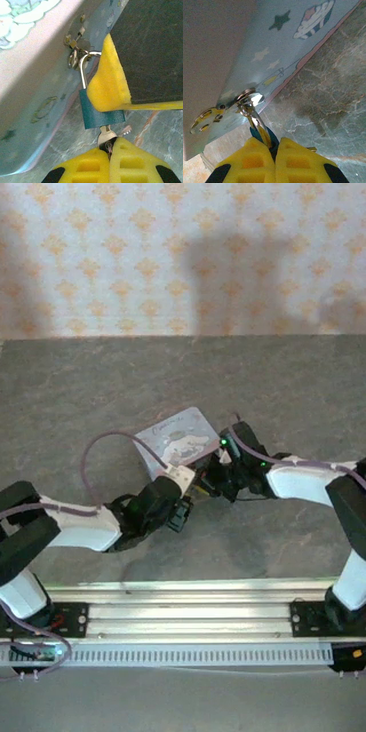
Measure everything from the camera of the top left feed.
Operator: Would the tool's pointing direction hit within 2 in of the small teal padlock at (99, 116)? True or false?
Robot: True.
